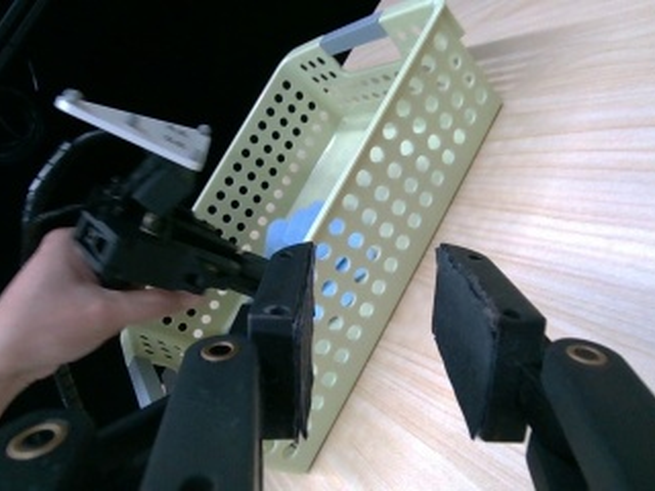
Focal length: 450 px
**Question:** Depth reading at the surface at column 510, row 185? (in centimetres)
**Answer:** 25.4 centimeters.

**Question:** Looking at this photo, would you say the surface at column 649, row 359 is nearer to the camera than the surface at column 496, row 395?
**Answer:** No.

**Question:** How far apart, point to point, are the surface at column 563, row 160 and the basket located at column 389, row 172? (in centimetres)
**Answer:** 9.2 centimeters.

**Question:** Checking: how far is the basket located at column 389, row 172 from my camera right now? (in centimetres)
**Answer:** 24.8 centimeters.

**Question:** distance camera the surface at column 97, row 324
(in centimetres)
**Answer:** 26.1 centimeters.

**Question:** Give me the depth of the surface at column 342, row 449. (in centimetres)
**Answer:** 25.1 centimeters.

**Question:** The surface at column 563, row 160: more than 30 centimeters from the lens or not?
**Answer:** No.

